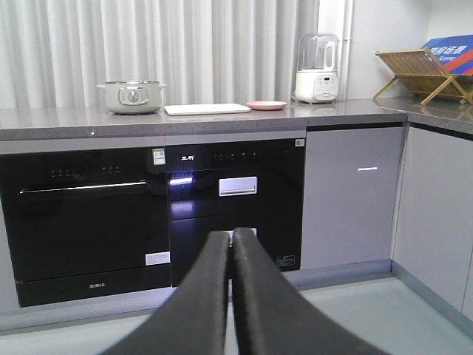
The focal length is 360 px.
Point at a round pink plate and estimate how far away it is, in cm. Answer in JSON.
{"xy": [266, 104], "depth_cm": 180.6}
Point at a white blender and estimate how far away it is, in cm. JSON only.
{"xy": [317, 68], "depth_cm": 199.4}
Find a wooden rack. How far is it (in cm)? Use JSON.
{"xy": [421, 73], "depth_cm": 192.5}
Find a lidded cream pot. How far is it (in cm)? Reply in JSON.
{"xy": [131, 96], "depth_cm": 153.1}
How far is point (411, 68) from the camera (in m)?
1.97
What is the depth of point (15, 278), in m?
1.41
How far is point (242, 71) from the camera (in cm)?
206.1
